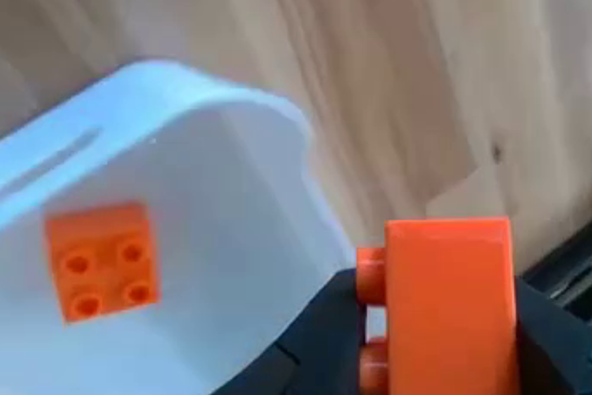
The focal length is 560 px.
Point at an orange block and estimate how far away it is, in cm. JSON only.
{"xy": [101, 241], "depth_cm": 17.8}
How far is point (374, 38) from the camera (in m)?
0.23
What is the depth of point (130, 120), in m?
0.19
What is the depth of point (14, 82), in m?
0.17
